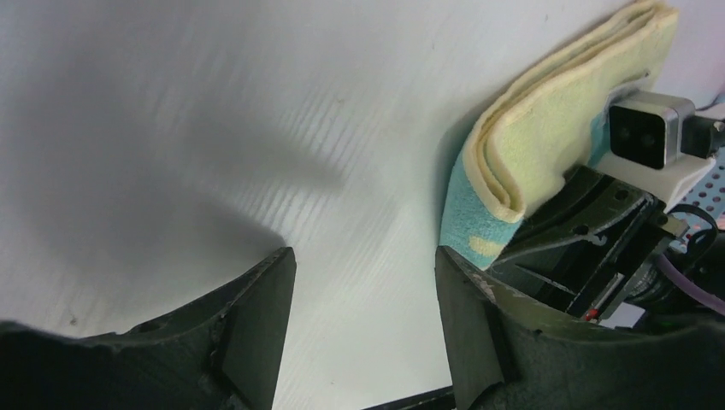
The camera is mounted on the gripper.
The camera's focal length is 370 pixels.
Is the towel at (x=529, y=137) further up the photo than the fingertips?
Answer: yes
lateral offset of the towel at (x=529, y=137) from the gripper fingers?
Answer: right by 3.6 inches
